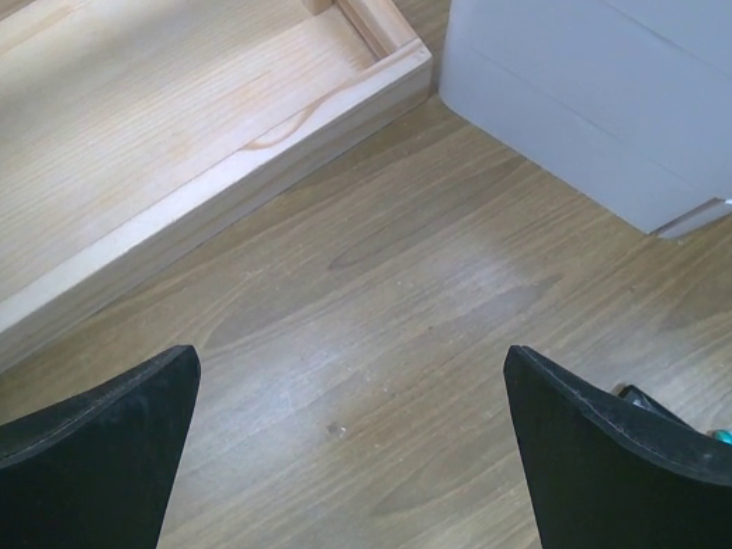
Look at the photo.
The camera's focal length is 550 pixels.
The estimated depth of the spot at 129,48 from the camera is 0.39 m.
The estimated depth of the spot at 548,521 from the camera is 0.12 m.
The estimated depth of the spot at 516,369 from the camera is 0.14 m.
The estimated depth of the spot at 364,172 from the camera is 0.38 m.
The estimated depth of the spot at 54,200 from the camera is 0.37 m.
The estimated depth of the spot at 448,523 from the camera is 0.33 m.
